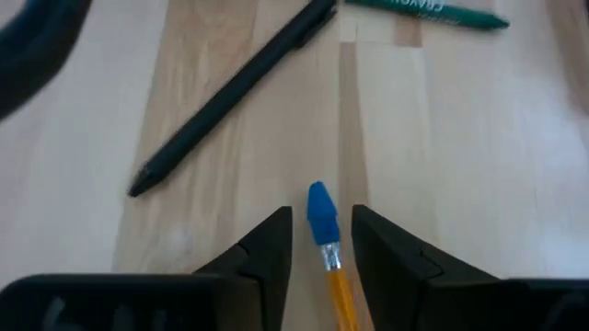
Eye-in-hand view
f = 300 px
Input: To widen the gap between the blue cap at [319, 211] and the black pen at [230, 92] by nudging only the black pen at [230, 92], which side of the black pen at [230, 92] do you touch, left or right, in the camera's view?
Output: right
Input: If you swept your eyes up from the bottom edge of the picture, which of the black pen at [230, 92] or the blue cap at [319, 211] would you come to first?
Output: the blue cap
Input: If I nudge the blue cap at [319, 211] away from the black pen at [230, 92], which way does it travel in the photo, left or right?
Output: right
